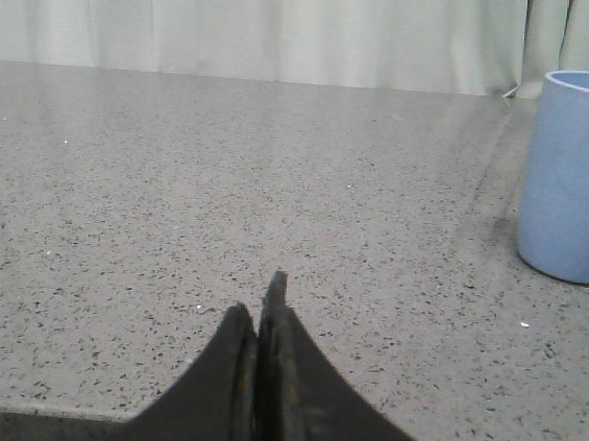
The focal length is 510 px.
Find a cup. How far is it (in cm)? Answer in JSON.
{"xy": [558, 221], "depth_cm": 28.0}
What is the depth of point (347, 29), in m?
0.723
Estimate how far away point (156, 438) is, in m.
0.062
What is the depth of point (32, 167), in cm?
40.7
